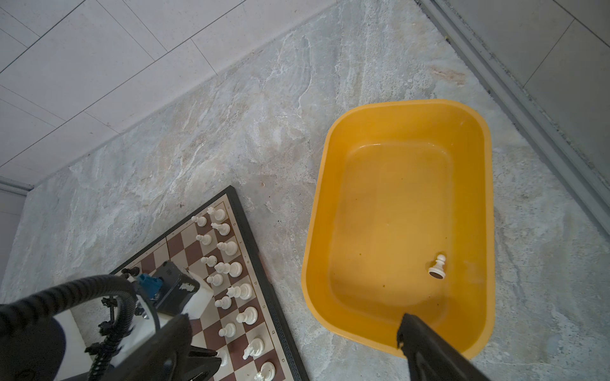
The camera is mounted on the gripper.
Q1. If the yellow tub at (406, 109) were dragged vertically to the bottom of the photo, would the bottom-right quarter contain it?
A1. Yes.

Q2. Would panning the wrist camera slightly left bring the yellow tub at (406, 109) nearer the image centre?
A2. No.

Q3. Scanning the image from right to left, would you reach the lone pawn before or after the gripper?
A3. Before.

